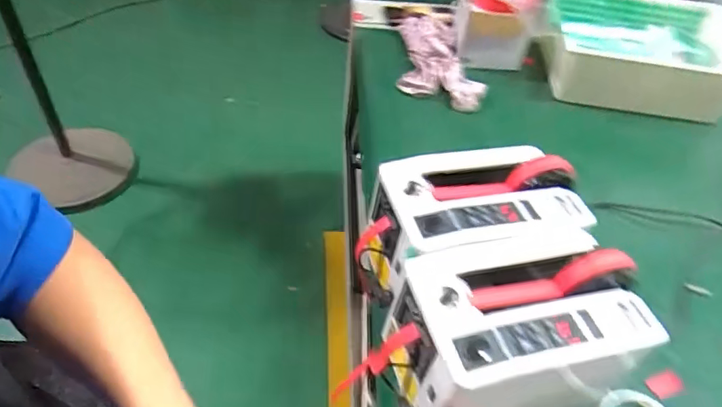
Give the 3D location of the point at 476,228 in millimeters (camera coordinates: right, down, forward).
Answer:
(118, 26, 527)

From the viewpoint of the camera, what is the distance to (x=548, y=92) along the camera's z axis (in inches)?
39.13

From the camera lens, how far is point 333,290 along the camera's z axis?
139.5 centimetres

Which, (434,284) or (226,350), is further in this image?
(226,350)

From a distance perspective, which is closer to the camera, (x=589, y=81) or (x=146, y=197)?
(x=589, y=81)

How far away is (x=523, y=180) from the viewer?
23.64 inches

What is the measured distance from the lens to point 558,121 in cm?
98.0

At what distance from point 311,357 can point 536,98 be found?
33.67 inches

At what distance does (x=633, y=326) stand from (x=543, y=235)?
11.8 cm

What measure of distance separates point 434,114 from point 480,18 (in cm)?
21.9

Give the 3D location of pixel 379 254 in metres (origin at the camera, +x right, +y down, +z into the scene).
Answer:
(0.021, 0.062, 0.618)

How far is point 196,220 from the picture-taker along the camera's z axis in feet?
5.41

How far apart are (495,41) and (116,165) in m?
1.34

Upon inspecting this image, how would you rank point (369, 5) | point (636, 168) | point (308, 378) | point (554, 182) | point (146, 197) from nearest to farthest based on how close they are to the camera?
point (554, 182) → point (636, 168) → point (369, 5) → point (308, 378) → point (146, 197)

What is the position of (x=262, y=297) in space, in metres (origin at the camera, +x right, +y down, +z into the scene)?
(-0.291, 0.274, 1.478)

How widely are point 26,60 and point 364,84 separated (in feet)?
3.02

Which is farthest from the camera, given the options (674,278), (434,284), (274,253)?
(274,253)

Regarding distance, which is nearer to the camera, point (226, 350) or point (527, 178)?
point (527, 178)

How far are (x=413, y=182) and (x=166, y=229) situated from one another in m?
1.30

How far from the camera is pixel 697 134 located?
95.0 centimetres

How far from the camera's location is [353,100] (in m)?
1.28

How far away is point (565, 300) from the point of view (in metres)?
0.48

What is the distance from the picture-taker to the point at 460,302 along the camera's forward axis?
0.47 meters
